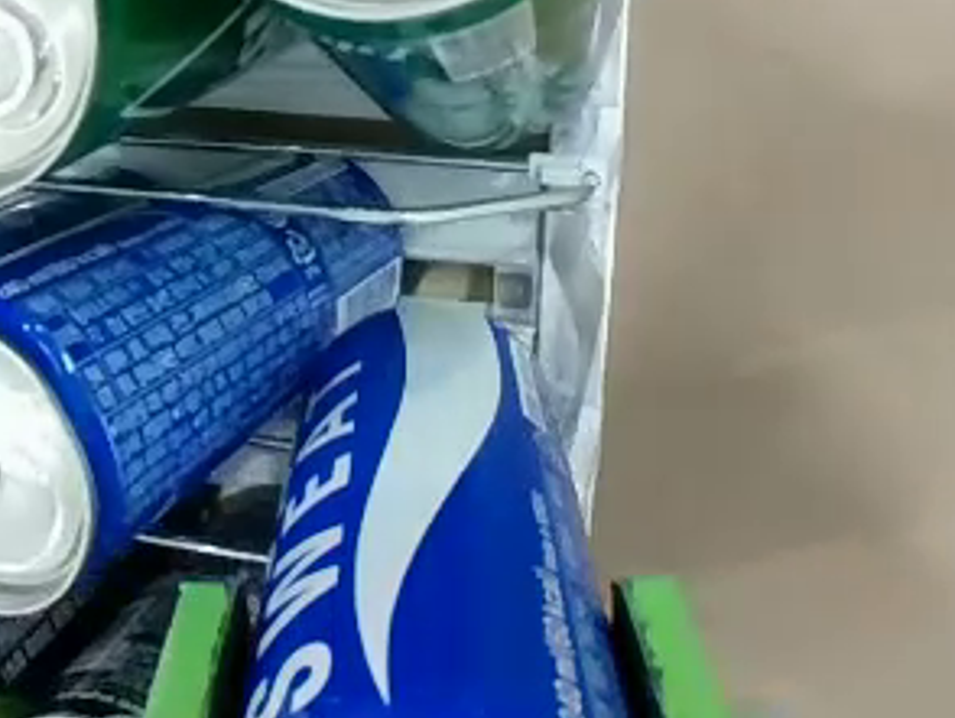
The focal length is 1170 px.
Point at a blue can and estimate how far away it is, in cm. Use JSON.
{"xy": [423, 618], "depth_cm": 12.3}
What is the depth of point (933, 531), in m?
0.287
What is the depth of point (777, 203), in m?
0.271
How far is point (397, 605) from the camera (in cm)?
12.5
